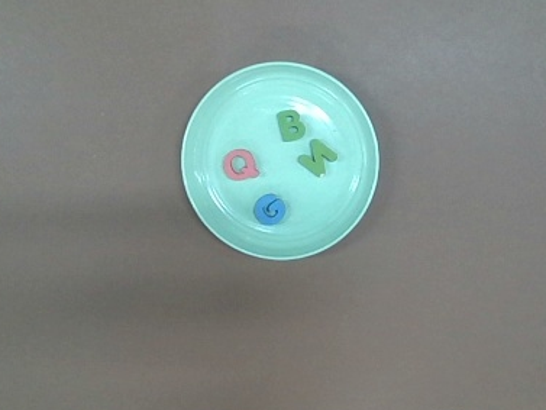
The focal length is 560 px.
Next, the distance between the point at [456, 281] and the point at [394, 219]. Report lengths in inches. 3.8 in
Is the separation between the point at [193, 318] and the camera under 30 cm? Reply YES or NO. NO
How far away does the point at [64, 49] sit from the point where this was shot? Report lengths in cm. 58.9 cm
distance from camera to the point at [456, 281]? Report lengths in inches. 23.3 in
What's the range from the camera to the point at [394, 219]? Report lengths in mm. 586 mm
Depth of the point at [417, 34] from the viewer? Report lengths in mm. 557 mm
